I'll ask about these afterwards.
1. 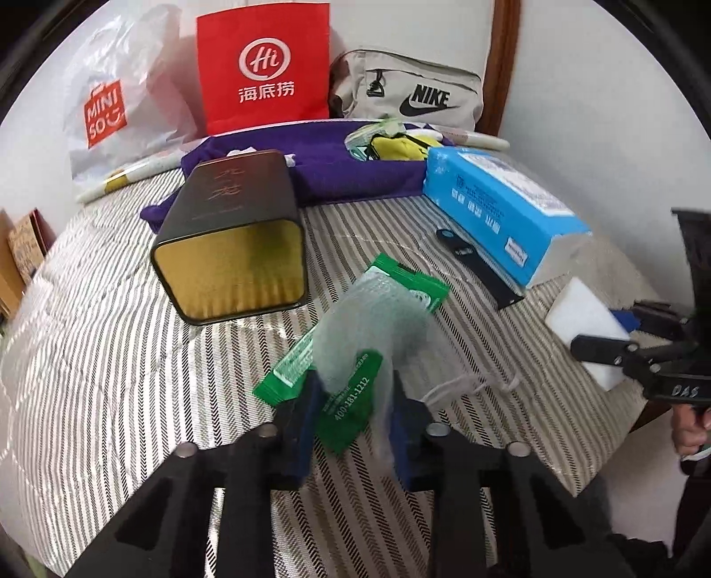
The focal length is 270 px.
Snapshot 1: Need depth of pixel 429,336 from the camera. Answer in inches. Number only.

6.0

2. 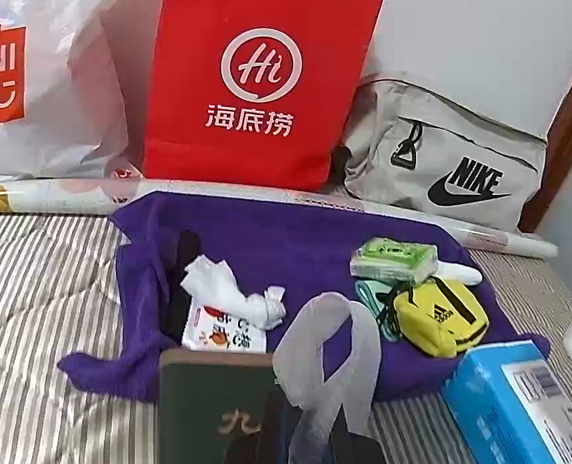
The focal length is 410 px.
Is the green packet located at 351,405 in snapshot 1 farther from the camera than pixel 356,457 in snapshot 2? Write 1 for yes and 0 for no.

1

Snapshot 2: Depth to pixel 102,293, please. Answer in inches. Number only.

12.2

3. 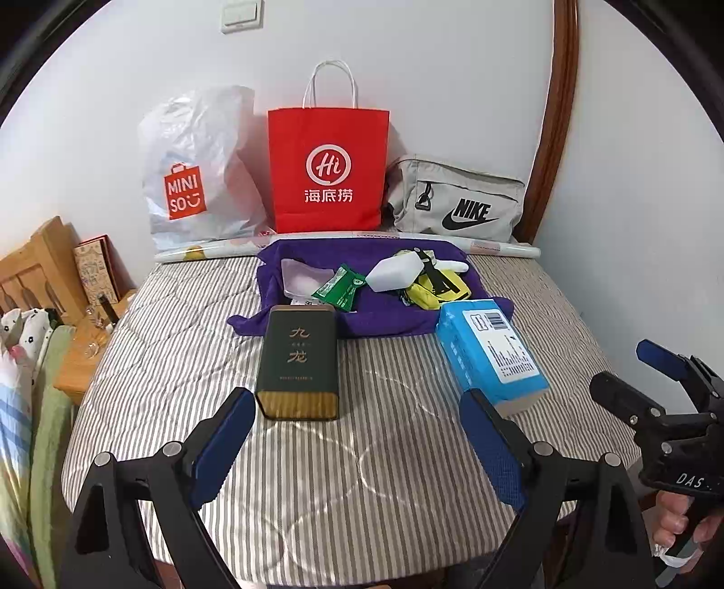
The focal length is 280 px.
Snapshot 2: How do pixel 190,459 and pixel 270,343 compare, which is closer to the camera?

pixel 190,459

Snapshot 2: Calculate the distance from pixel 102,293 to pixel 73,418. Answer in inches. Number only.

4.6

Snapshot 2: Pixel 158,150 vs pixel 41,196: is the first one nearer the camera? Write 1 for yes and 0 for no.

0

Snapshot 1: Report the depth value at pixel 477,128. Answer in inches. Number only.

24.2

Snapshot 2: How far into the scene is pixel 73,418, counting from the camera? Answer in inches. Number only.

8.5

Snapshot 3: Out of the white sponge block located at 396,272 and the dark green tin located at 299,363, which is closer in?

dark green tin

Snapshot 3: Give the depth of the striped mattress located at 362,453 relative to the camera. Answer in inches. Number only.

10.2

